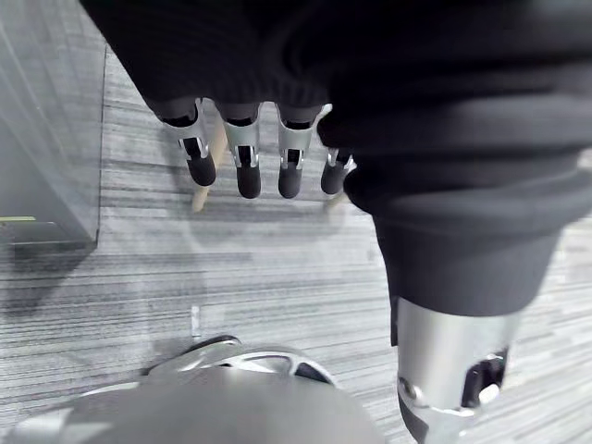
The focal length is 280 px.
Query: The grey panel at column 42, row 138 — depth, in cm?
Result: The grey panel at column 42, row 138 sits about 35.8 cm away.
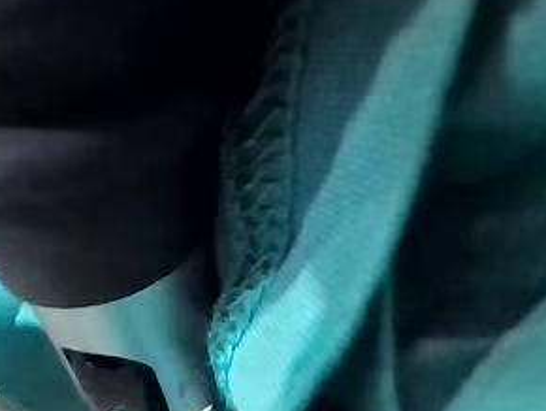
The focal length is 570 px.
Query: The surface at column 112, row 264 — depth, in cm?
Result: The surface at column 112, row 264 sits about 6.5 cm away.
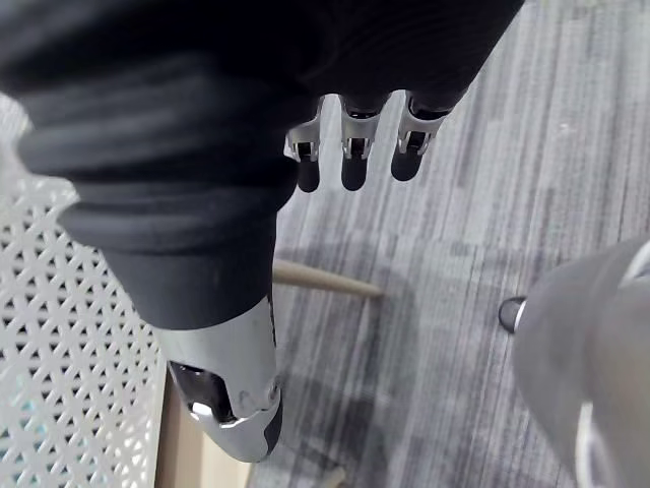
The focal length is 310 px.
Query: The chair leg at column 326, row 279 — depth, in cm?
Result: The chair leg at column 326, row 279 sits about 39.5 cm away.
